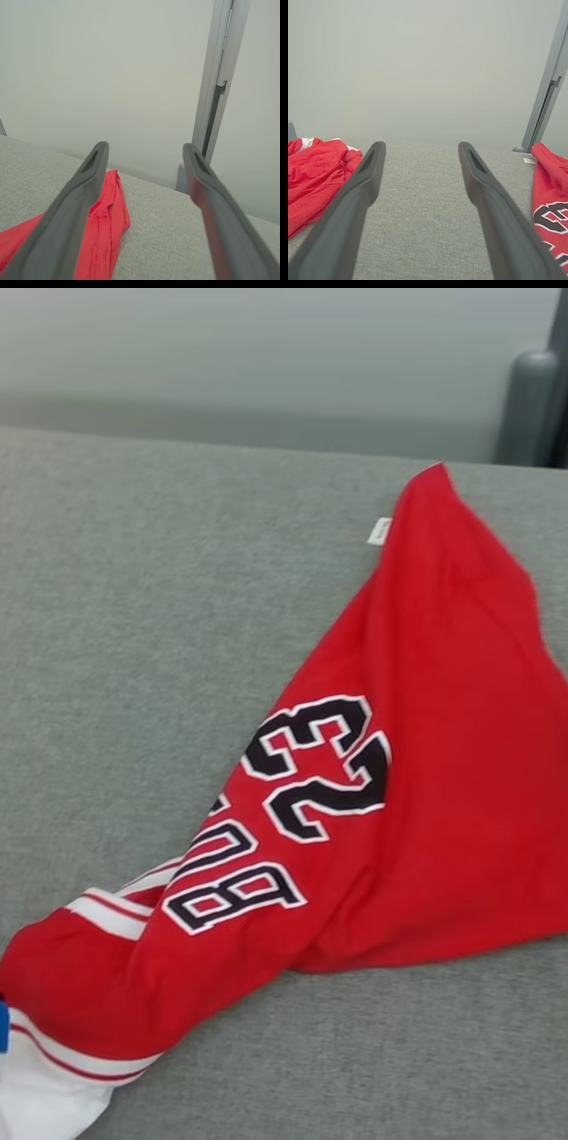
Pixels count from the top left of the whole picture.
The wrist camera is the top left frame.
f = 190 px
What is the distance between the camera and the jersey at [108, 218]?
258 mm

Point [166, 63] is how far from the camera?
469 mm

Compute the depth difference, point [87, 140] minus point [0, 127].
-239 mm

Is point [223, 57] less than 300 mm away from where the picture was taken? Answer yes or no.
no

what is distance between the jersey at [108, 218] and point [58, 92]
565 mm

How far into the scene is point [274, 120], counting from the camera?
417 mm

